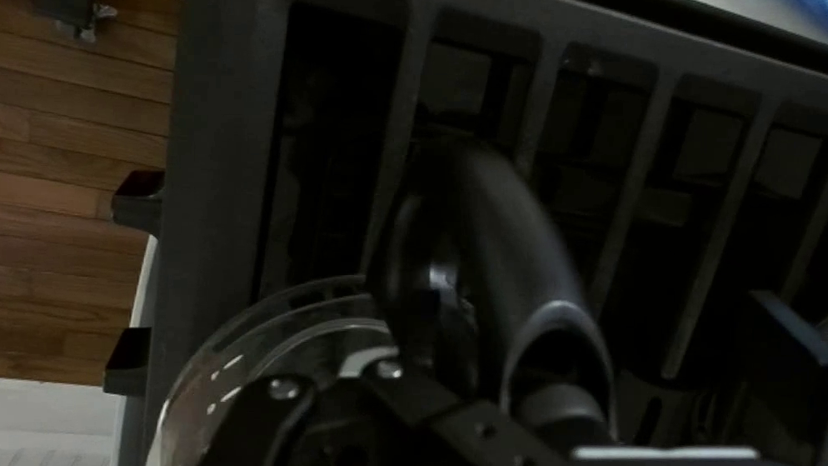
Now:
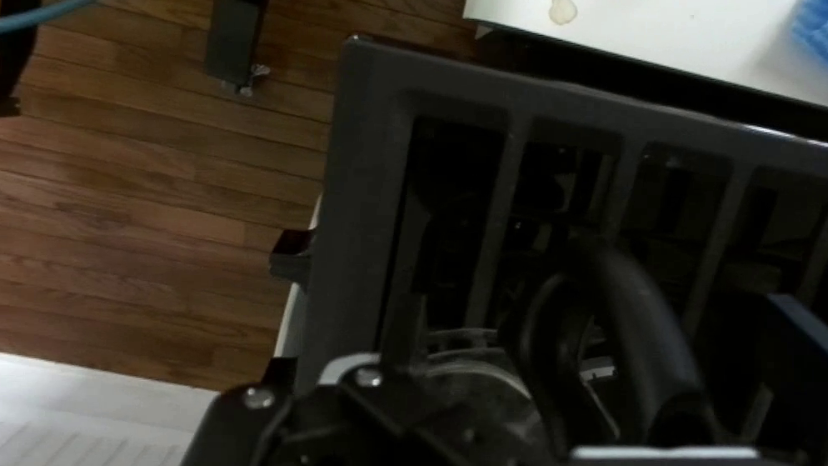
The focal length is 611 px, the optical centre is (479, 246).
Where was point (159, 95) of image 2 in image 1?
out of view
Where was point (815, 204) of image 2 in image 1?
[736, 121]
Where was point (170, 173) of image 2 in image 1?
out of view
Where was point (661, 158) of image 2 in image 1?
[583, 64]
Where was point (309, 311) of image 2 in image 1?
[162, 265]
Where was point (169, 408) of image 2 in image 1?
[14, 407]
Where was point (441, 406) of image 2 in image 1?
on the gripper
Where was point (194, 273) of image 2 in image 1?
[36, 250]
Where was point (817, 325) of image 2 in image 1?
on the gripper
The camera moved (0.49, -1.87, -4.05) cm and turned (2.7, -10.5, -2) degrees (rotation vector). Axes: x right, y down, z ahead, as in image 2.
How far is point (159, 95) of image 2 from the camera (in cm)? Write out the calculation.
Same point in image 1: out of view, so can't triangulate
Estimated depth ≈ 115.7 cm
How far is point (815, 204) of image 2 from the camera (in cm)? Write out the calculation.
Same point in image 1: (736, 121)
Lens distortion: small
Without the rotation = (736, 121) rotated by (-2.7, 10.5, 2) degrees = (882, 151)
Parallax in x = 882 - 815 = 67 px
Pixels from centre = 882 - 479 = 403 px
Depth = (focal length · move right - pixels from centre · move ahead) / parallax = (611 · 0.49 - 403 · (-4.05)) / 67 = (299.39 - (-1632.15)) / 67 = 1931.54 / 67 = 28.8 cm
